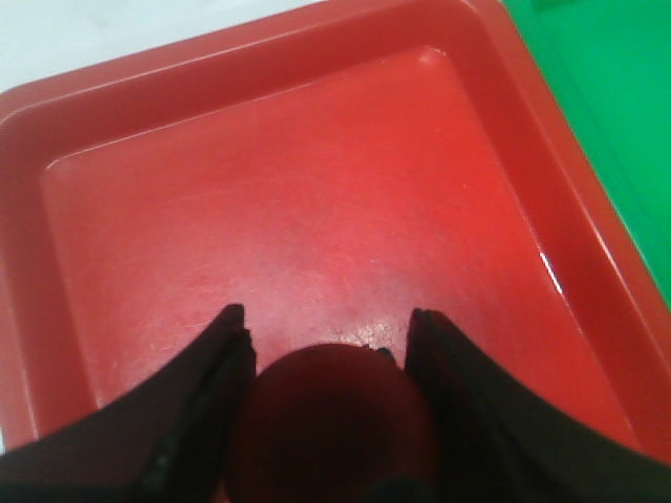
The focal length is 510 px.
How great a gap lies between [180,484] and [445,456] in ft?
0.161

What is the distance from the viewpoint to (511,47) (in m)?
0.253

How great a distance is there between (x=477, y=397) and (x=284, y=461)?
0.035 meters

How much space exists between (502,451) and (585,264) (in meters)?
0.184

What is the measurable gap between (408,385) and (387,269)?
141 mm

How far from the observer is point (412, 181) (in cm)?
25.8

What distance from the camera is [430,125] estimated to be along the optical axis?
0.268 meters

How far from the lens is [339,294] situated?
0.239 metres

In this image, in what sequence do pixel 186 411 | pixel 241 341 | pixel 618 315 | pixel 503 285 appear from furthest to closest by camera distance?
1. pixel 503 285
2. pixel 618 315
3. pixel 241 341
4. pixel 186 411

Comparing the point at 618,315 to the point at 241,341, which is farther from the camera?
the point at 618,315

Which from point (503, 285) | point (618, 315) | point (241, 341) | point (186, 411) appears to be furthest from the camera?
point (503, 285)

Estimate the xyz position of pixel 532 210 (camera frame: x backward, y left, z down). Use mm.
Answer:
(-252, -96, -9)

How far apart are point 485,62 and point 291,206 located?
12.1 cm

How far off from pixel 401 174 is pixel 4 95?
0.182 m

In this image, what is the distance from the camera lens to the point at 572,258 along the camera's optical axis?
23.8 cm

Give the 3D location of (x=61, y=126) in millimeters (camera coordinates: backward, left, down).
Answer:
(-236, 125, -46)

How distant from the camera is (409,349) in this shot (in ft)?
0.411

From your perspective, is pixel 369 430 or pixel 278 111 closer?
pixel 369 430

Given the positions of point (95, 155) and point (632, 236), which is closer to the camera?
point (632, 236)

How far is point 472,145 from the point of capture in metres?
0.266

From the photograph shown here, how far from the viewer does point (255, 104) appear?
265mm

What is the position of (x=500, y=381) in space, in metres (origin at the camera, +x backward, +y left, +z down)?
(-0.087, -0.028, 0.026)

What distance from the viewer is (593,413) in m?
0.230
